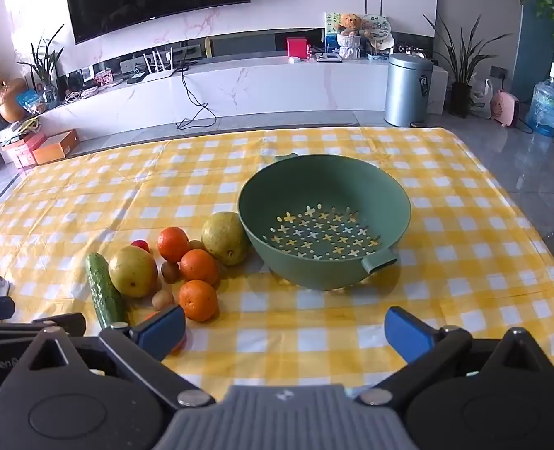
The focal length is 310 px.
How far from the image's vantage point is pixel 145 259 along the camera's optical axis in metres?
0.338

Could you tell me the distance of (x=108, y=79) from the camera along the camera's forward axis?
5.942ft

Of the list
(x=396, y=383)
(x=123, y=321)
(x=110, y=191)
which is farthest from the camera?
(x=110, y=191)

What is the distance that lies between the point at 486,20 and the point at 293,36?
1415mm

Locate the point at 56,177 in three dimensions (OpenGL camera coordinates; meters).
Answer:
(-0.556, 0.124, -0.632)

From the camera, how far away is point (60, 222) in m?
0.490

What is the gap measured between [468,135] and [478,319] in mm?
1666

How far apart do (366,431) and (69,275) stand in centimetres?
47.4

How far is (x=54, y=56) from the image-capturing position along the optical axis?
1.595m

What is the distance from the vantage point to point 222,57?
5.941 feet

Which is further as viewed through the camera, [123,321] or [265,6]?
[265,6]

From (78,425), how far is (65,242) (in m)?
0.521

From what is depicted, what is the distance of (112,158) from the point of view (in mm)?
657

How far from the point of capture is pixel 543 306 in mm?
282

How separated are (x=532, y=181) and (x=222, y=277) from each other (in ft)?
5.367

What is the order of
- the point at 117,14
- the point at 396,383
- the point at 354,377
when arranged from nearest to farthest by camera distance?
the point at 396,383, the point at 354,377, the point at 117,14

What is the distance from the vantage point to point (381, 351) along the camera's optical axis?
0.283 metres

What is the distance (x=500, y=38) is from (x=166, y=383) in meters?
2.630

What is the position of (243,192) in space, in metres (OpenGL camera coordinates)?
(-0.039, 0.038, -0.366)

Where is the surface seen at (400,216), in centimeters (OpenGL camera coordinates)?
(14.3, 1.0, -34.3)

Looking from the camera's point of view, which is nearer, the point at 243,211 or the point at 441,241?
the point at 243,211

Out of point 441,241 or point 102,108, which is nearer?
point 441,241

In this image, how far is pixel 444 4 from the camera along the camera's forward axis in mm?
1447
